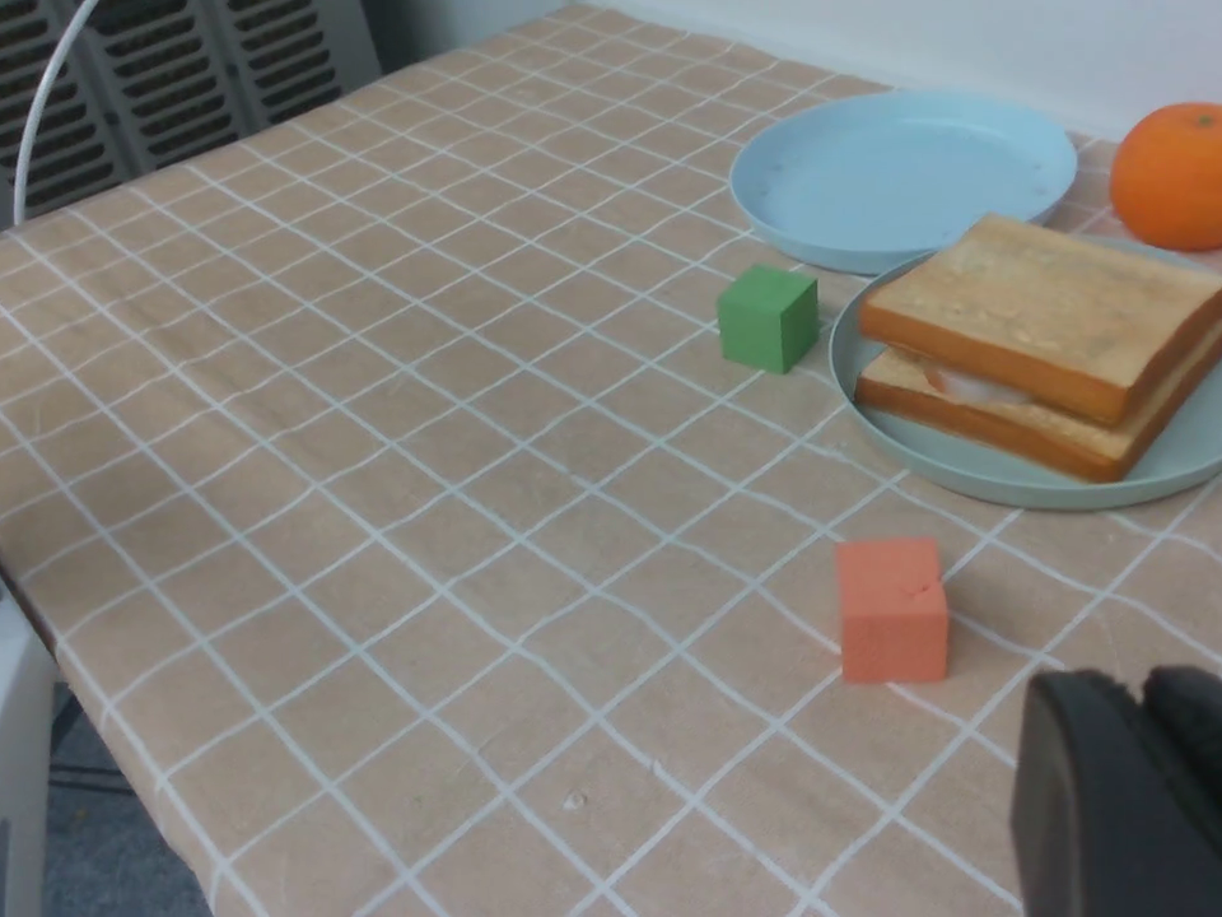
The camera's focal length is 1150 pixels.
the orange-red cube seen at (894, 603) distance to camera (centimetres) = 38.0
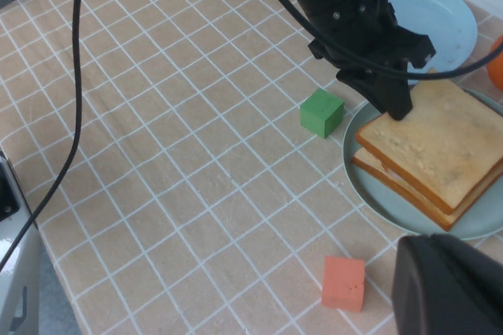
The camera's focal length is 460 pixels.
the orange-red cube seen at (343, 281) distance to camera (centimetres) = 40.0
